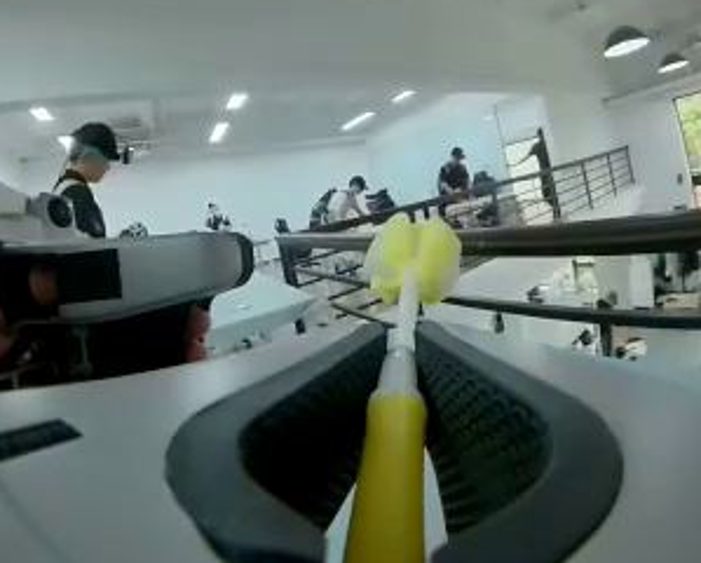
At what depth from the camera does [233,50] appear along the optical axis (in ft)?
7.387

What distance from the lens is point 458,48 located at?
3244 millimetres

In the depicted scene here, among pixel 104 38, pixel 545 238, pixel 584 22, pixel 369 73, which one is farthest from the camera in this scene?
pixel 584 22

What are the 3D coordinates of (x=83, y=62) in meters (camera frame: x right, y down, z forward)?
(-1.859, -1.263, 1.785)

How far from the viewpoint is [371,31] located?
275.9 cm

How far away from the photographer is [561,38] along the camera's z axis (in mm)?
4125

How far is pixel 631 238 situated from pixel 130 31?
9.705 feet

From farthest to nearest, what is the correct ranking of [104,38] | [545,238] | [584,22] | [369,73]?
[584,22] > [369,73] > [104,38] > [545,238]

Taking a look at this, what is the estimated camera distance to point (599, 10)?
132.55 inches

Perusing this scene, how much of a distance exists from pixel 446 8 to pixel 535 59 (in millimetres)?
1807

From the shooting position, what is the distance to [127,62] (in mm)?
1926

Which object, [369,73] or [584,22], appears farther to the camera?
[584,22]

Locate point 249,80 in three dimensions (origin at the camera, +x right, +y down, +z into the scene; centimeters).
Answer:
(-82.5, -146.7, 237.6)

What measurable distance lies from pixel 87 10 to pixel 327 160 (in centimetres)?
494.8

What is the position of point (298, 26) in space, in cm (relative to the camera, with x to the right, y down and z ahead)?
(-50.7, -207.5, 244.2)

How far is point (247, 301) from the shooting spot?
6.370 feet

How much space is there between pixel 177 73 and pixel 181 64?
8.1 centimetres

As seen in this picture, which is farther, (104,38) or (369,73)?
(369,73)

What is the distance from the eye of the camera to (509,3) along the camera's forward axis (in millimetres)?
3426

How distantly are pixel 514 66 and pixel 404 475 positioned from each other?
5052 millimetres

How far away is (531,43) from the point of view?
380.2cm

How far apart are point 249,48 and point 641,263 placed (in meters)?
7.603
